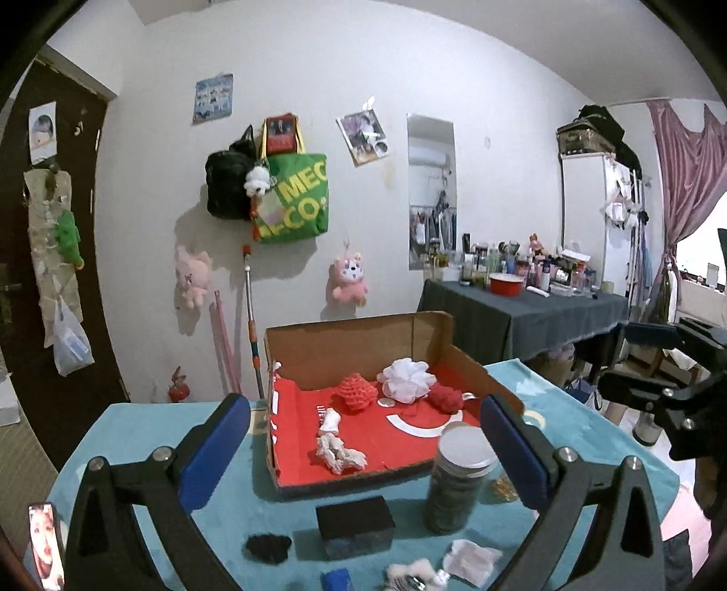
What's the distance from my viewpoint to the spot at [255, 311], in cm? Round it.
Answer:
From the lens, the spot at [255, 311] is about 128 centimeters away.
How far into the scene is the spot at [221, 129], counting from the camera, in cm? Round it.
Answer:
The range from the camera to the spot at [221, 129] is 97 centimeters.
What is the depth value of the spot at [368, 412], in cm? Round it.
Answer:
The spot at [368, 412] lies at roughly 45 centimeters from the camera.
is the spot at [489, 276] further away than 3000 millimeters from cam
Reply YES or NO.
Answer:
NO.
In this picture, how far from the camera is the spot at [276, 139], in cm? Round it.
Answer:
The spot at [276, 139] sits 98 centimeters from the camera.
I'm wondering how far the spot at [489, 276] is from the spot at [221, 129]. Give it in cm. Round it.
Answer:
Straight-line distance, the spot at [221, 129] to the spot at [489, 276]: 146 centimeters.
